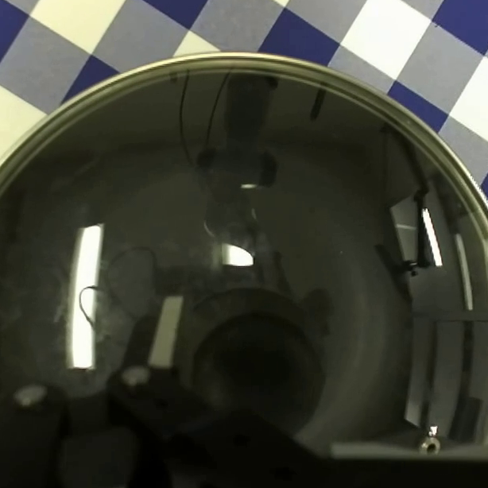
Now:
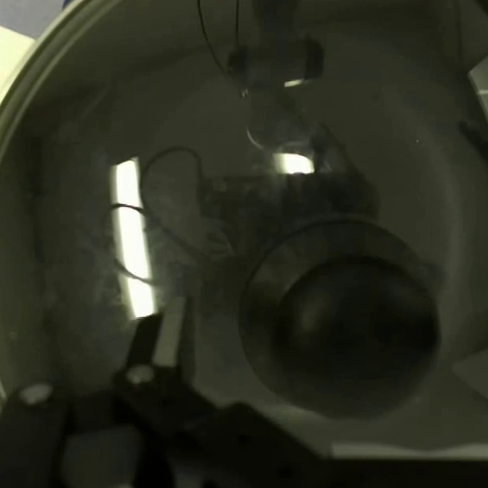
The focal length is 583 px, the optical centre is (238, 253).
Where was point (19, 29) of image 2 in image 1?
[29, 100]
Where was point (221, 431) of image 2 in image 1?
on the gripper
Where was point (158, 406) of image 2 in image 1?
on the gripper
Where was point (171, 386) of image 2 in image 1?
on the gripper
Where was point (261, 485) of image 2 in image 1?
on the gripper
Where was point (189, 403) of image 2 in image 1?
on the gripper
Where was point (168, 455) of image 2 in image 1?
on the gripper
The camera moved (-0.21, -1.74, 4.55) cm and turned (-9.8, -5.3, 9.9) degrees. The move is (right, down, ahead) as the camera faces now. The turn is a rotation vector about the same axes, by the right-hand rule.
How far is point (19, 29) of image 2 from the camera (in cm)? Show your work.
Match in image 1: (29, 100)
Lens distortion: small
With the camera's turn undone = (29, 100) rotated by (9.8, 5.3, -9.9) degrees = (46, 30)
Disparity in x = 46 − 19 = 27 px
Pixels from centre = 46 − 238 = -192 px
Depth = (focal length × move right − pixels from centre × move ahead) / disparity = (583 × (-0.21) − (-192) × 4.55) / 27 = (-122.43 − (-873.6)) / 27 = 751.17 / 27 = 27.8 cm
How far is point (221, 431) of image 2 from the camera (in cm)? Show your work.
Match in image 1: it moves with the camera, so can't triangulate
Depth ≈ 9.4 cm
